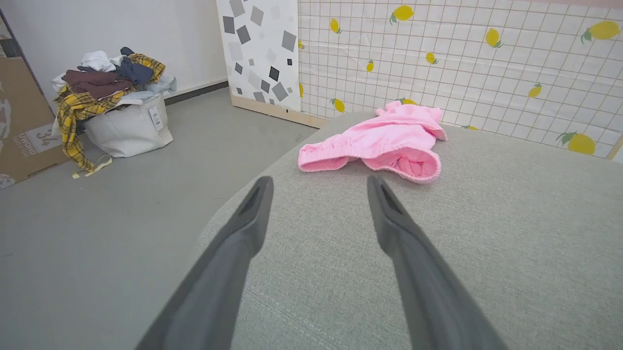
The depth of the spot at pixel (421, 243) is 73 mm.
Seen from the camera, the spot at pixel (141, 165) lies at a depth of 1065 mm.
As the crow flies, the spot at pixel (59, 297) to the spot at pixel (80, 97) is 740 mm.
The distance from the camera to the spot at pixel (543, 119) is 783 mm.
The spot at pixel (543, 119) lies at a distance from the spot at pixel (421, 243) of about 1066 mm.
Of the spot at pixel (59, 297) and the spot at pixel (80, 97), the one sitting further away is the spot at pixel (80, 97).
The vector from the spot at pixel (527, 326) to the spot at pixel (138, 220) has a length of 971 mm.
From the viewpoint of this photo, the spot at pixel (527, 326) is 188 mm away.
